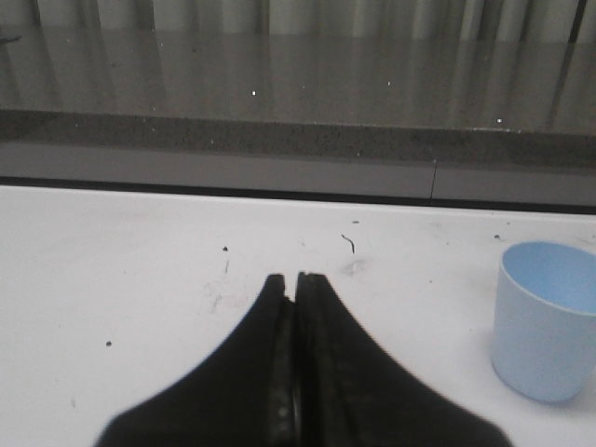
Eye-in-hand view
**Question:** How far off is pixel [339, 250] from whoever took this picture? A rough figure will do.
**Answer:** 0.45 metres

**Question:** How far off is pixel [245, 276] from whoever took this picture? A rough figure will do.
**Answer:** 0.41 metres

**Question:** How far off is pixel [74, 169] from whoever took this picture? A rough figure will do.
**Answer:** 0.57 metres

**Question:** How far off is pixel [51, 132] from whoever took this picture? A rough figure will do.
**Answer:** 0.54 metres

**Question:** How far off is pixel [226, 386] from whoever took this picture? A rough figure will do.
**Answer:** 0.07 metres

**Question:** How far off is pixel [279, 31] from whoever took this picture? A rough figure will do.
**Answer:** 1.09 metres

